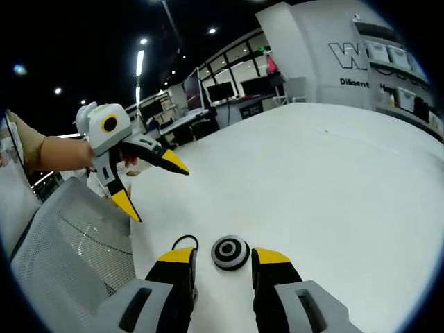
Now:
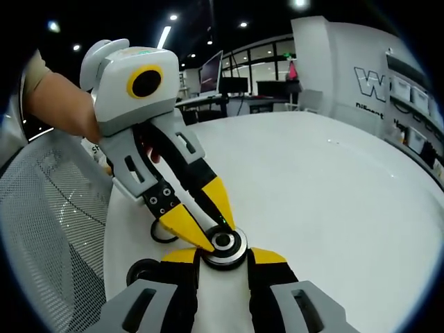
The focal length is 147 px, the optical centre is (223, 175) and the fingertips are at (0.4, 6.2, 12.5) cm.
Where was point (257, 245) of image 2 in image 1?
[260, 246]
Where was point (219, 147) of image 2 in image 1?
[216, 161]
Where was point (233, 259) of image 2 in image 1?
[237, 261]
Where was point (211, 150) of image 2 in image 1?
[209, 166]
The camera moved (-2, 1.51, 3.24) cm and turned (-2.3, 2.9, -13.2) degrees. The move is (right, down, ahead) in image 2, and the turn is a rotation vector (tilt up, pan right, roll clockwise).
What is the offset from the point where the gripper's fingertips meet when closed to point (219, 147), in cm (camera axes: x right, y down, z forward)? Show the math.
In image 1: (216, 161)
Lens distortion: small
With the camera's turn undone = (216, 161) rotated by (2.3, -2.9, 13.2) degrees = (213, 153)
Parallax in x = 213 - 219 = -6 px, too small to triangulate
Depth ≈ 34.2 cm
Right of the camera = (x - centre x) × depth / focal length = (219 - 223) × 34.2 / 147 = -0.9 cm
Down from the camera = (y - centre y) × depth / focal length = (147 - 175) × 34.2 / 147 = -6.5 cm
From the fingertips = (right, down, depth) - fingertips = (-0.9, -6.5, 34.2) - (0.4, 6.2, 12.5) = (-1.3, -12.7, 21.7) cm
Between the fingers? no
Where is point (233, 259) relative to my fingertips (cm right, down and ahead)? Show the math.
In image 1: (237, 261)
Lens distortion: too large to triangulate
Depth ≈ 10.6 cm
Right of the camera ≈ 0.8 cm
Down from the camera ≈ 6.9 cm
From the fingertips = (right, down, depth) - fingertips = (0.8, 6.9, 10.6) - (0.4, 6.2, 12.5) = (0.4, 0.7, -1.9) cm
Between the fingers? yes
